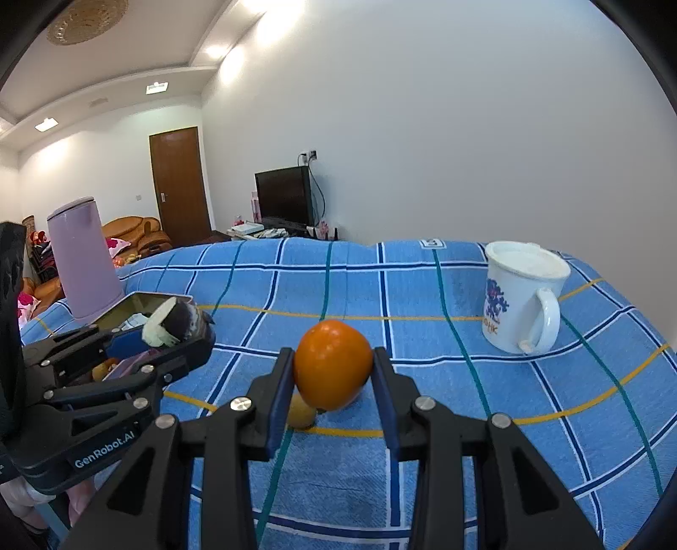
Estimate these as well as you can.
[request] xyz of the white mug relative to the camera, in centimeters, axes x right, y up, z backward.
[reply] 17.4, -0.6, -18.9
